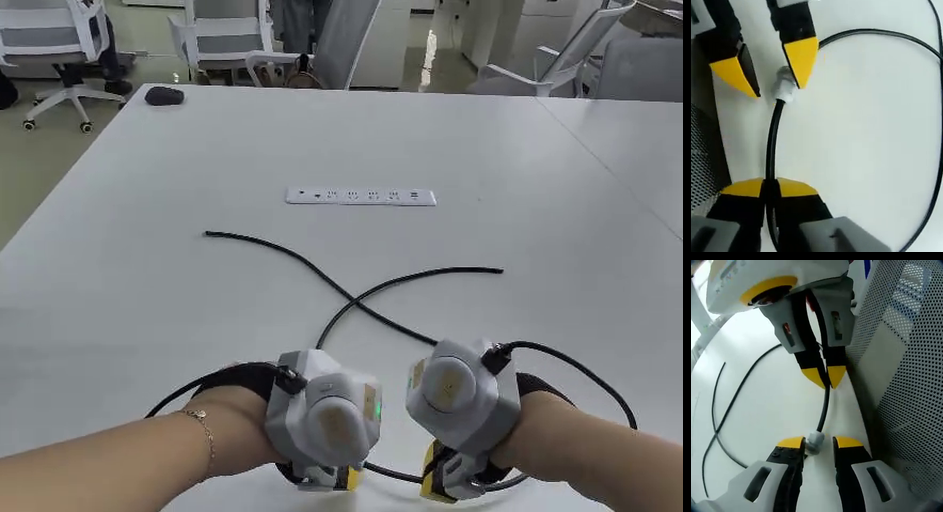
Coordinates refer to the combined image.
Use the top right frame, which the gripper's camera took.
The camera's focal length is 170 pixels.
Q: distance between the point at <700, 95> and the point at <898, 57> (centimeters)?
23
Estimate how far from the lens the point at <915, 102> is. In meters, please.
0.17
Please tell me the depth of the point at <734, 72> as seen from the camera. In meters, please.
0.10
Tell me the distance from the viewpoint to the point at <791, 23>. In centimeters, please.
8
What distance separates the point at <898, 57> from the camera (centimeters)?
18
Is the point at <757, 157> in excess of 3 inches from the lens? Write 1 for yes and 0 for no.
1
